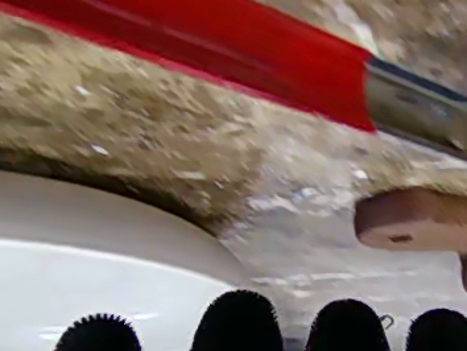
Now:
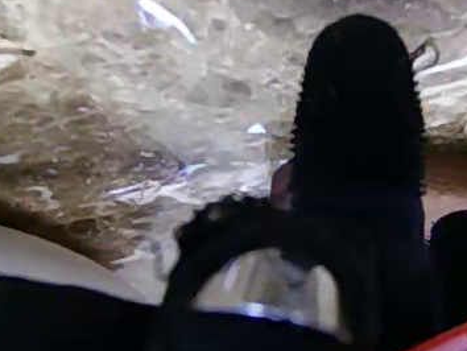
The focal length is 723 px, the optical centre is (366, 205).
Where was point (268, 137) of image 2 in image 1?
[366, 180]
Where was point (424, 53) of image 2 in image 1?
out of view
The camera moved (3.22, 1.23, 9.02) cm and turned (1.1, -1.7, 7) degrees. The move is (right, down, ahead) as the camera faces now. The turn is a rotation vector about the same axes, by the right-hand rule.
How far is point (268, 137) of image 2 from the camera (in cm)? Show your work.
Same point in image 1: (366, 180)
Lens distortion: small
Corrected for the turn = (366, 180) rotated by (-1.1, 1.7, -7) degrees = (385, 193)
Shift in x = 385 - 268 = 117 px
Pixels from centre = 385 - 366 = 19 px
Depth = (focal length * move right - pixels from centre * move ahead) / shift = (723 * 3.22 - 19 * 9.02) / 117 = (2328.06 - 171.38) / 117 = 2156.68 / 117 = 18.4 cm
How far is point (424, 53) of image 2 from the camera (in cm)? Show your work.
Same point in image 1: out of view, so can't triangulate
Estimated depth ~ 15.9 cm
